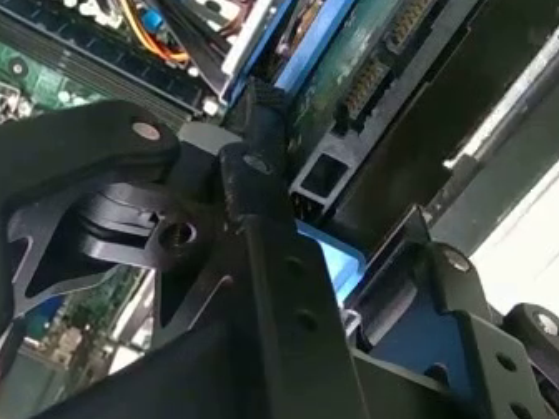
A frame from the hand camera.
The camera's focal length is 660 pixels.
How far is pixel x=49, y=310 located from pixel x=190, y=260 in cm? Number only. 37.3
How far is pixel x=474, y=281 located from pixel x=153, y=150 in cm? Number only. 6.4
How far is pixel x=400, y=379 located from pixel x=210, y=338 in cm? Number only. 2.8
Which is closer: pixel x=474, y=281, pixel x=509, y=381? pixel x=509, y=381
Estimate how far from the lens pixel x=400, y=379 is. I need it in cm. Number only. 9.3
